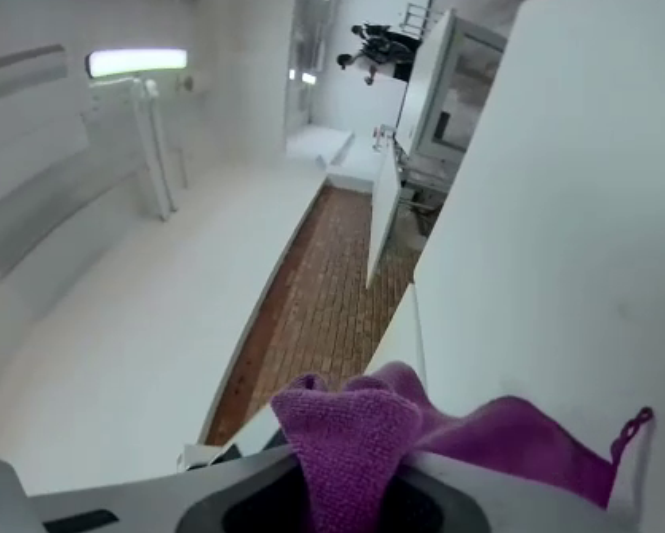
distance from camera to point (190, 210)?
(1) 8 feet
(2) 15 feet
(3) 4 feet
(1) 8 feet
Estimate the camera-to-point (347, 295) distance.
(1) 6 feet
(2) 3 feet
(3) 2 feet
(1) 6 feet
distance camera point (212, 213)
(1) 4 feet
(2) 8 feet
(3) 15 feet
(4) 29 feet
(2) 8 feet
